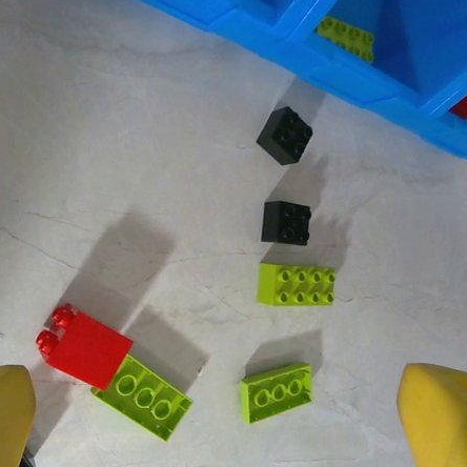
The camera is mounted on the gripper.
Question: Suppose a robot must pull the lime-green studded brick near (139, 393), not push it, so it ends up further off-centre in the image. Which side of the lime-green studded brick near (139, 393) should the gripper hold, left or right?
Answer: Left

Question: Assuming grippers parked at each side edge of the image and the closer one picks things up, will the left gripper pick up the red studded lego near (81, 346)?
Answer: Yes

Question: If the camera had to face the lime-green studded brick near (139, 393) squarely, which way would it rotate, left or right?
Answer: Left

